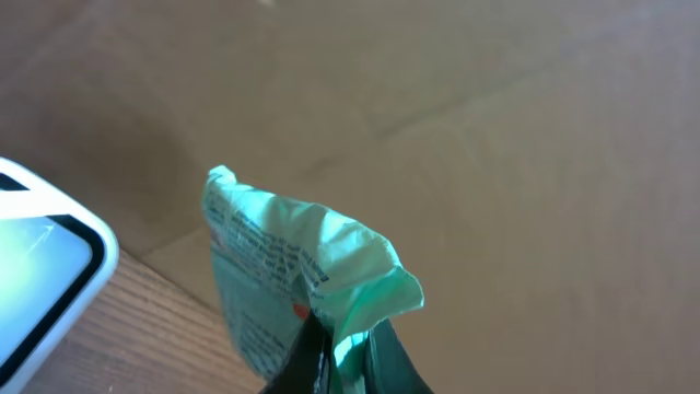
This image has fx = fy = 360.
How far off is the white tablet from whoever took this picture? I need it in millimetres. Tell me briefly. Approximately 172 millimeters.
